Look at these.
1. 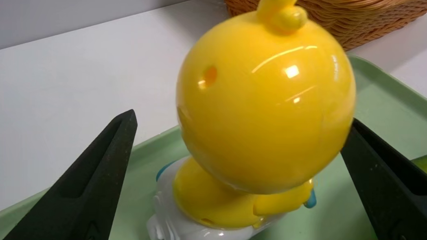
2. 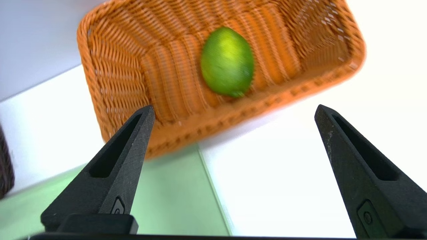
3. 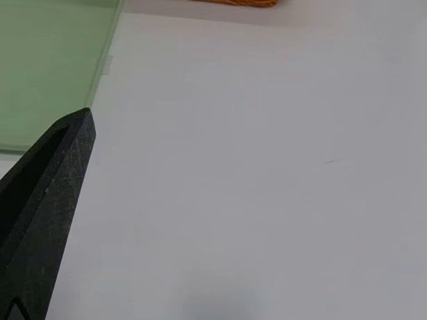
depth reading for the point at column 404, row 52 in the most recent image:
49.1 cm
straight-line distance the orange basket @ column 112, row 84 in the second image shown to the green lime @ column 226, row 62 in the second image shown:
15.1 cm
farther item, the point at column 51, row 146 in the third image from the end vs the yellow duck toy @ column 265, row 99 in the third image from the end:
the point at column 51, row 146 in the third image from the end
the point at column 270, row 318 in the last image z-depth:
27.0 cm
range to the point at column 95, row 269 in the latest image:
28.2 cm
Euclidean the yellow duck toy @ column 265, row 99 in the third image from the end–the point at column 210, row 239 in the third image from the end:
7.8 cm
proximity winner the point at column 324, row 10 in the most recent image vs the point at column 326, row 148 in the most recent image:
the point at column 326, row 148 in the most recent image
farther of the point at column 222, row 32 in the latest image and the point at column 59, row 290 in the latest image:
the point at column 222, row 32 in the latest image
